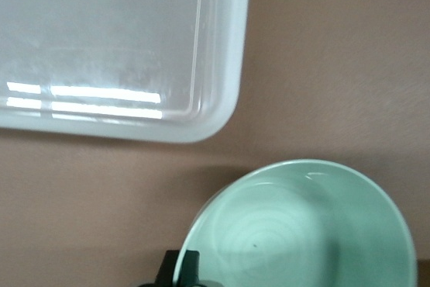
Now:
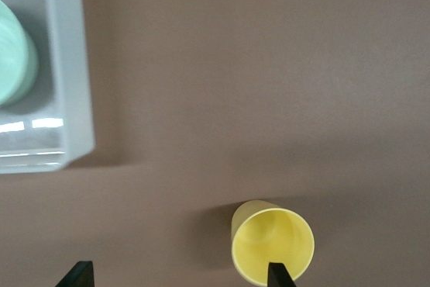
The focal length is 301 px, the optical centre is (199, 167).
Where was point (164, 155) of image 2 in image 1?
[333, 149]
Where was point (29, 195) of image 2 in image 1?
[63, 188]
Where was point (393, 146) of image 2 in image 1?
out of view
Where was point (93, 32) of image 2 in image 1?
out of view
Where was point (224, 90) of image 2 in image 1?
out of view
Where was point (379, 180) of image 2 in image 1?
out of view
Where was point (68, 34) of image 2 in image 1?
out of view
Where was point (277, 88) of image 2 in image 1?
out of view
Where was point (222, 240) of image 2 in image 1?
out of view
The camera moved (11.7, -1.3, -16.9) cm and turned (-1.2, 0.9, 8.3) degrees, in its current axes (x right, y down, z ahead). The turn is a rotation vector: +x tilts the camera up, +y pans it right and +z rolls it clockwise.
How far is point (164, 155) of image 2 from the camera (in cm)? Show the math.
Match in image 1: (333, 149)
Lens distortion: small
Without the rotation = (333, 149) rotated by (1.2, -0.9, -8.3) degrees = (323, 124)
Shift in x = 323 - 164 = 159 px
Pixels from centre = 323 - 199 = 124 px
Depth = (focal length * move right - pixels from centre * move ahead) / shift = (301 * 11.7 - 124 * (-16.9)) / 159 = (3521.7 - (-2095.6)) / 159 = 5617.3 / 159 = 35.3 cm
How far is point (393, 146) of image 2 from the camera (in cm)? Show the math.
Match in image 1: out of view, so can't triangulate
Depth by eye ≈ 35.8 cm
